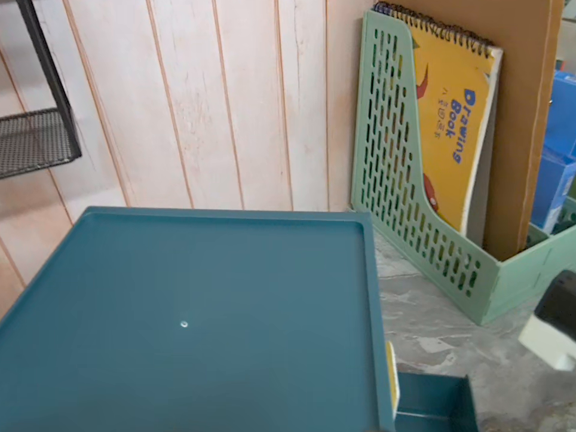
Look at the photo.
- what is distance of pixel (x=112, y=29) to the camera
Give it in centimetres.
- Roughly 39.2 cm from the viewpoint.
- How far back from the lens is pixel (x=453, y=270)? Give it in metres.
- 0.477 m from the camera.
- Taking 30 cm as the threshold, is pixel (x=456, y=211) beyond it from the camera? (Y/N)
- Y.
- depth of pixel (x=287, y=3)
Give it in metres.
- 0.463 m from the camera.
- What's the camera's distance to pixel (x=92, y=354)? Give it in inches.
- I'd estimate 7.6 in.
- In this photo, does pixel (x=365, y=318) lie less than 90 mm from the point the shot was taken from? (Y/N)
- N.
